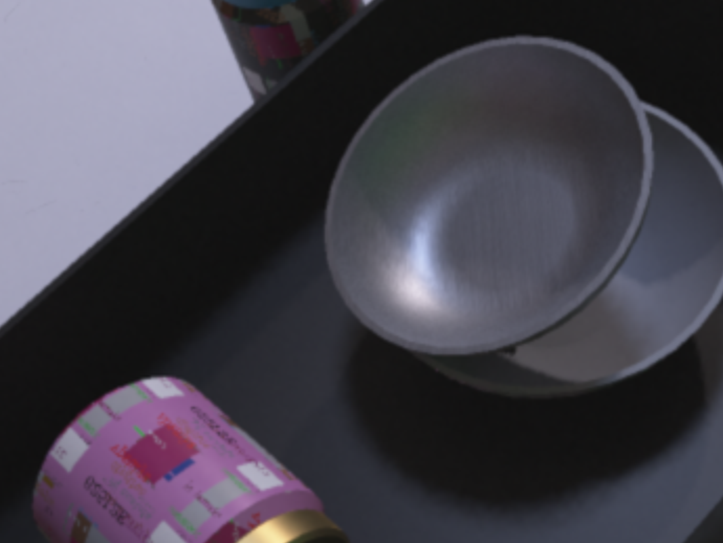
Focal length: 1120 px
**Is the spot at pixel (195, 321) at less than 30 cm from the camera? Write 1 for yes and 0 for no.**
0

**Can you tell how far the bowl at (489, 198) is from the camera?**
approximately 46.8 cm

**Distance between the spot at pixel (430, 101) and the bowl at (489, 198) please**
approximately 4.7 cm

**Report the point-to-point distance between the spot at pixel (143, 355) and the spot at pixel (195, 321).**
approximately 2.9 cm

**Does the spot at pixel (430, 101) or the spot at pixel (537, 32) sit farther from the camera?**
the spot at pixel (537, 32)

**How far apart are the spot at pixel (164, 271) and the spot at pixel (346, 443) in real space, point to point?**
approximately 11.3 cm

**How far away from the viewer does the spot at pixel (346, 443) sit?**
approximately 47.2 cm

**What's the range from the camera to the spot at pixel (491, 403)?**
approximately 46.9 cm

